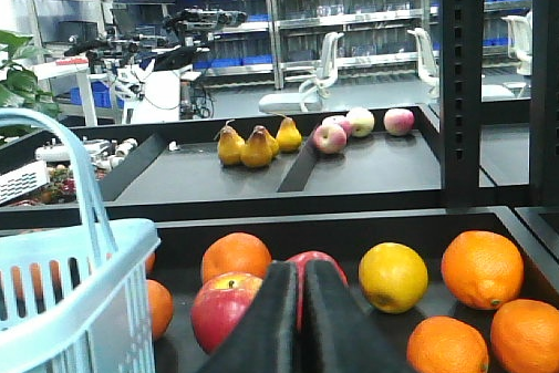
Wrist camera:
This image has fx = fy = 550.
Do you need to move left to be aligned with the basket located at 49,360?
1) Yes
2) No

1

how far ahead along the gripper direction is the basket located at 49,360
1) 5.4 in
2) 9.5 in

1

